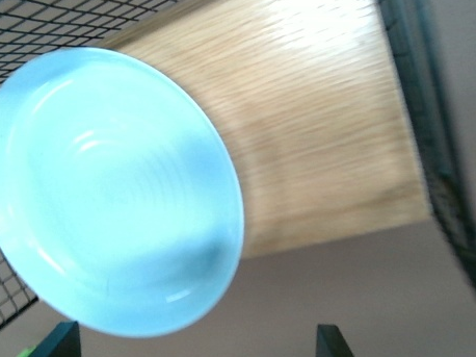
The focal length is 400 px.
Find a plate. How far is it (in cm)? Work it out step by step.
Location: (109, 190)
Edge pixels: (41, 55), (178, 329)
Size in the image = √((178 - 41)² + (329 - 55)²) = 306 px
Real size ≈ 18.1 cm
Depth = focal length × real size / size in the image = 400 × 18.1 / 306 = 23.7 cm
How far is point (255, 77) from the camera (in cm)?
21.7
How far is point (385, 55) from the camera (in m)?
0.197
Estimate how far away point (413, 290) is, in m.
0.393
